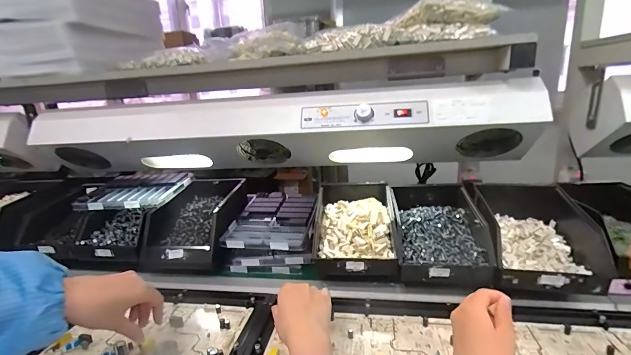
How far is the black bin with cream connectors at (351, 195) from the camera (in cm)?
68.6
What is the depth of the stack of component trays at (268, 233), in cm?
74.3
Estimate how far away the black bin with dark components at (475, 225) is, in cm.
65.6
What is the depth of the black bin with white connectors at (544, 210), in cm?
59.4
